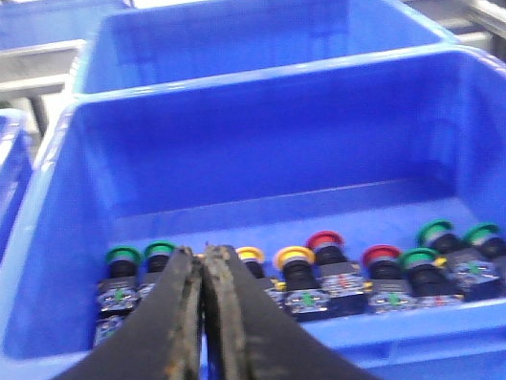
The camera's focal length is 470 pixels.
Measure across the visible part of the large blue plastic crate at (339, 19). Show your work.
Actual size ~ 41.8 cm
Opposite edges: (84, 55), (412, 9)
Size in pixels = sqrt((412 - 84)**2 + (55 - 9)**2) = 331 px
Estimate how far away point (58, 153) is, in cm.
40.1
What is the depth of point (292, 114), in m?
0.51
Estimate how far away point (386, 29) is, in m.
0.64
